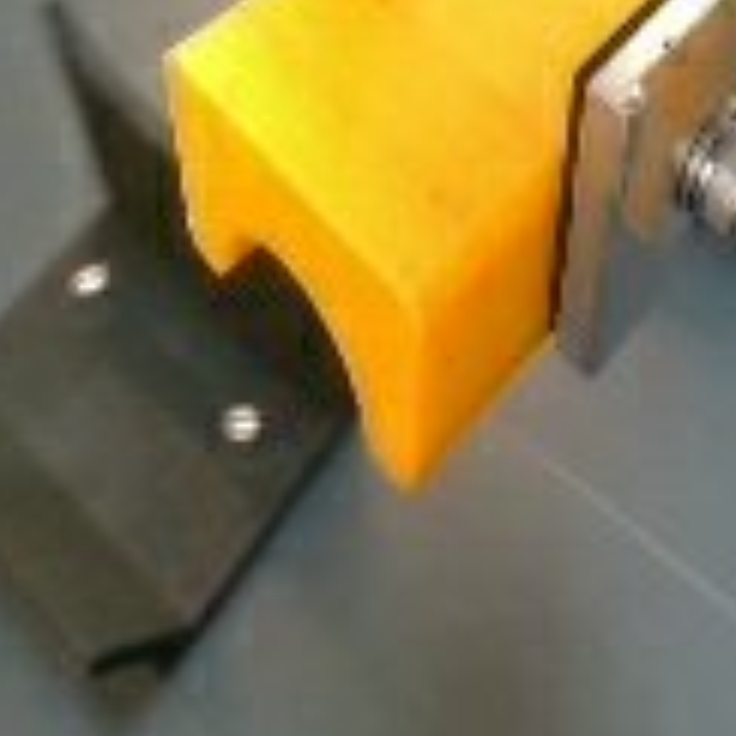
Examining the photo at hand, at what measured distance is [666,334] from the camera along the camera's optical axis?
1.036 feet

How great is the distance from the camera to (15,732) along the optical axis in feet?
0.905

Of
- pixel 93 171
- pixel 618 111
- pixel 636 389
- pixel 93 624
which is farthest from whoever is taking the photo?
pixel 93 171

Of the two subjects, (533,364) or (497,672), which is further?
(533,364)

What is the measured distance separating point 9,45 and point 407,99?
34.2 centimetres

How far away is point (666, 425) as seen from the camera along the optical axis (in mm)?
300

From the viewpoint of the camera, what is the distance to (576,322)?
12.9 centimetres

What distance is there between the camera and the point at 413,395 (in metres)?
0.116

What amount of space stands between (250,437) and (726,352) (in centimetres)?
15.9

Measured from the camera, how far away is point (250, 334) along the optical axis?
1.059ft

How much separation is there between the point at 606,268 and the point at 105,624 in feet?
0.593

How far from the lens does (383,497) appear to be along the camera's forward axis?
0.979ft

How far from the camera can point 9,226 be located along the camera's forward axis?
1.203ft

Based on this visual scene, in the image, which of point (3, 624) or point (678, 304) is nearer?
point (3, 624)

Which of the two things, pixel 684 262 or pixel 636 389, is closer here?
pixel 636 389

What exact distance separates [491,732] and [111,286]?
176 mm

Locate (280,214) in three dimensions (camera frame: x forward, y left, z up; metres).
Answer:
(0.124, 0.011, 0.015)

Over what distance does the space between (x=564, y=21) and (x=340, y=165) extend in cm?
3.7

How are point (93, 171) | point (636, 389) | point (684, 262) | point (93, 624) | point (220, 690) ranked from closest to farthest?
point (93, 624)
point (220, 690)
point (636, 389)
point (684, 262)
point (93, 171)

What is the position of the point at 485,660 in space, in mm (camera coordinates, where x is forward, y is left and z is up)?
(271, -34, -63)

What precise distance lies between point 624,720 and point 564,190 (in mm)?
174

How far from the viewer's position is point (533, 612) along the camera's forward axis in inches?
10.88

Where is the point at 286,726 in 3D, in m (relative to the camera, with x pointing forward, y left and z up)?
(0.269, 0.023, -0.076)
